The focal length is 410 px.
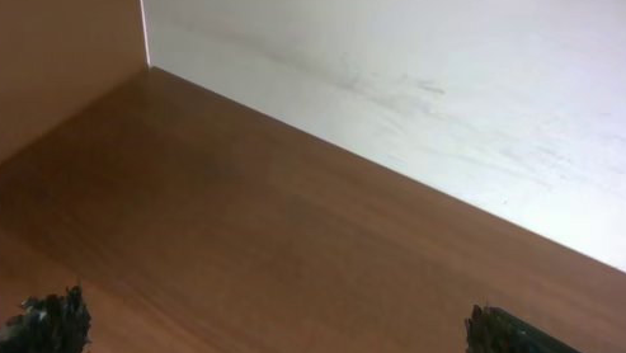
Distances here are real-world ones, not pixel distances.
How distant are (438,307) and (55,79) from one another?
661 millimetres

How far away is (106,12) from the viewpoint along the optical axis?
664 millimetres

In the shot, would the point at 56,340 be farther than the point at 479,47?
No

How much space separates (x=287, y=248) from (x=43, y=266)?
311mm

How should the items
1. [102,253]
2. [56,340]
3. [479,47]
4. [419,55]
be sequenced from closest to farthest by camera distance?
1. [56,340]
2. [102,253]
3. [479,47]
4. [419,55]

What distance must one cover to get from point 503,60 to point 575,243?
1.090ft

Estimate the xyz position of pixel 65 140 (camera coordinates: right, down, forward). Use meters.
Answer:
(-0.397, -0.058, 0.634)

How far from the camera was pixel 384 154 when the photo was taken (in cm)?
72.2

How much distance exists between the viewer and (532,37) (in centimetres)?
52.9

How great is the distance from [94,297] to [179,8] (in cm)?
49.7

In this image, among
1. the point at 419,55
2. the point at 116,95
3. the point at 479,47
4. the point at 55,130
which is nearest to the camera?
the point at 479,47

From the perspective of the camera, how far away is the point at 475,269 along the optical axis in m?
0.618

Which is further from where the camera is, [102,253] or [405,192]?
[405,192]

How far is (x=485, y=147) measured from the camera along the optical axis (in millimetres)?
642

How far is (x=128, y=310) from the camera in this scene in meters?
0.471

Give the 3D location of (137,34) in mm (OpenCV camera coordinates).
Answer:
(-330, -266, 755)

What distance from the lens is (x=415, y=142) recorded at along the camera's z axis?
68.4 centimetres

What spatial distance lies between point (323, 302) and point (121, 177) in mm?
351

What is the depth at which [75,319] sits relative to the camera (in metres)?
0.093

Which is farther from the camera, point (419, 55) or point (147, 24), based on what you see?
point (147, 24)

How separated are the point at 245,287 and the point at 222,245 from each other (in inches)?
2.78

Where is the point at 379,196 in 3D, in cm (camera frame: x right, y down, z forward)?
(10.7, 3.3, 68.6)

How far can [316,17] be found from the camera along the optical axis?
62.1cm
